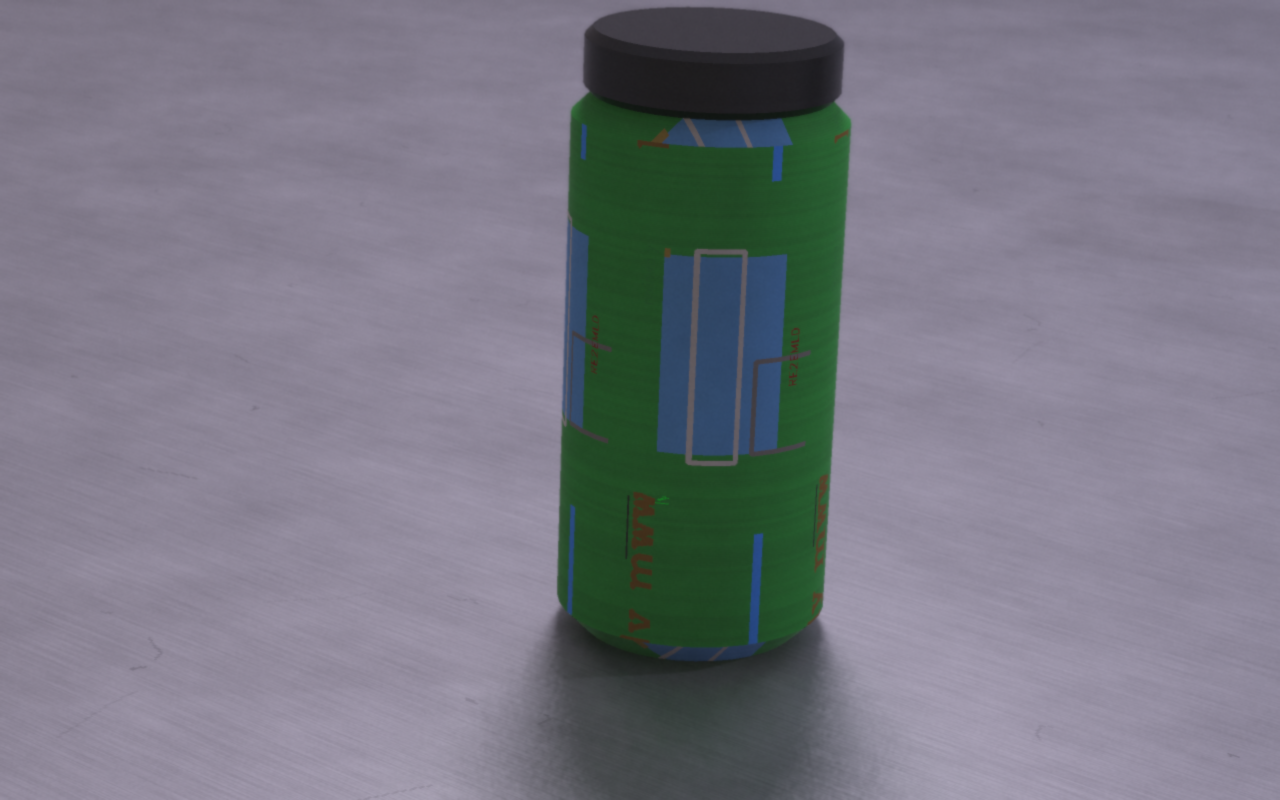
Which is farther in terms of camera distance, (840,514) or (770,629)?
(840,514)

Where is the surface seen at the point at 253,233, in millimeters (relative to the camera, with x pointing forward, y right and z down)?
(1028, -137, -59)

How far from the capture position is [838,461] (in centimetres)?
81.5

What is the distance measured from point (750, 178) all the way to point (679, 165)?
0.016 m

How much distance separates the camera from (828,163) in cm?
64.6

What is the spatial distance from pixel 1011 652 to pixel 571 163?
0.514ft

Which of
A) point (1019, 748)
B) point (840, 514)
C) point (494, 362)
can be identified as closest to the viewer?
point (1019, 748)

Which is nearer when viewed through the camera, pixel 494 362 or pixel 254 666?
pixel 254 666

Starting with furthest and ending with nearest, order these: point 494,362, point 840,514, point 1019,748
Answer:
point 494,362, point 840,514, point 1019,748

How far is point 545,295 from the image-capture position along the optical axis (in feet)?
3.167

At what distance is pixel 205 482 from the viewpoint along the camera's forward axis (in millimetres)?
780

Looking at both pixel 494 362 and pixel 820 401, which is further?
pixel 494 362

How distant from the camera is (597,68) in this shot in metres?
0.645

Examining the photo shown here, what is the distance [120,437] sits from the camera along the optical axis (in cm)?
81.2

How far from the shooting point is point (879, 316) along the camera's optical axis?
0.956 m

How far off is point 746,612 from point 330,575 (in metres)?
0.114

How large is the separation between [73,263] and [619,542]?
377 mm

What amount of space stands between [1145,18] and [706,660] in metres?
0.901

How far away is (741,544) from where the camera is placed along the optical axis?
0.662m

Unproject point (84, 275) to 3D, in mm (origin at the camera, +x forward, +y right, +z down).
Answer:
(969, -186, -42)

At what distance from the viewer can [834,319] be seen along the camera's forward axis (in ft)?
2.182

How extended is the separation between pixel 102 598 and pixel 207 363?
0.191m

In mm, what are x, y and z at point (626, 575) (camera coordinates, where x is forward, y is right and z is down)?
(667, -3, 40)
